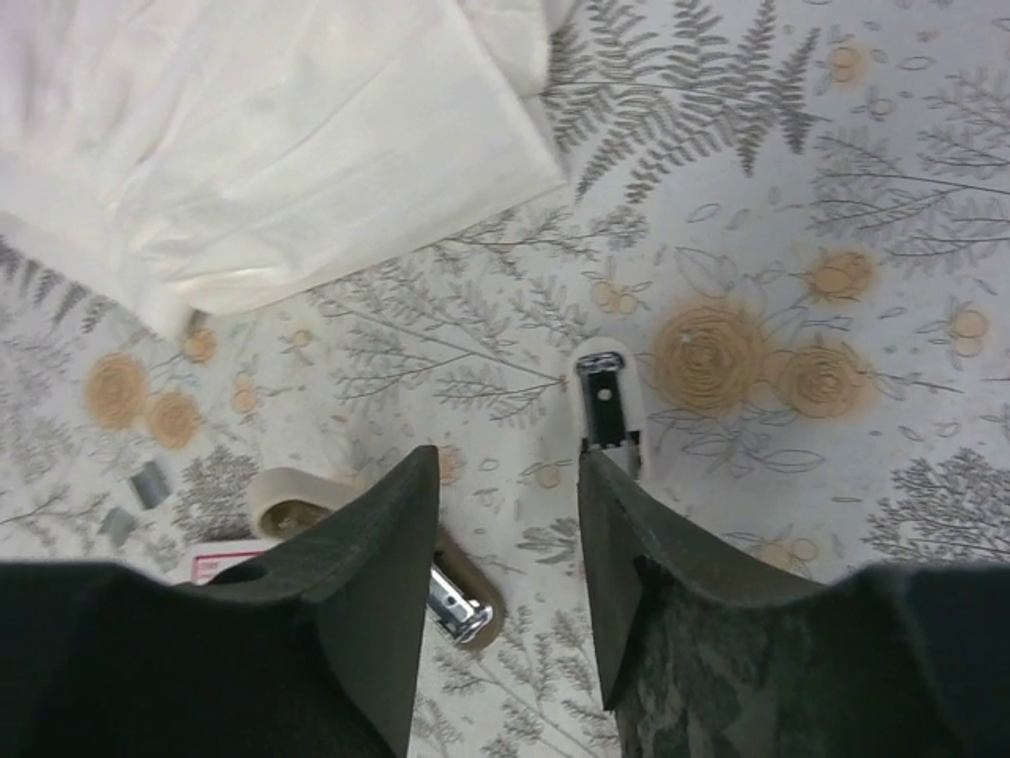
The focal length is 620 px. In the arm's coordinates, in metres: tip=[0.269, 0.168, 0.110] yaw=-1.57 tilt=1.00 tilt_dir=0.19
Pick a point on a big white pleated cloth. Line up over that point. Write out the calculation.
Big white pleated cloth: at (215, 157)
Going straight down, the gripper lands at: (585, 456)
Offset right in the picture ≈ -0.150 m
Offset up in the picture ≈ 0.128 m
Picture right, in the arm's axes = (cos(yaw), sin(yaw)) = (cos(-1.57), sin(-1.57)) = (0.001, -1.000)
Picture up, in the arm's axes = (-sin(yaw), cos(yaw)) = (1.000, 0.001)
Move = offset right · picture right + offset up · picture up = -0.150 · (0.001, -1.000) + 0.128 · (1.000, 0.001) = (0.128, 0.150) m
New position = tip + move = (0.269, 0.168) + (0.128, 0.150) = (0.397, 0.318) m
Length of the move = √(0.128² + 0.150²) = 0.197 m
Lined up to begin with (within 0.02 m)? 0.197 ≥ 0.02, so no
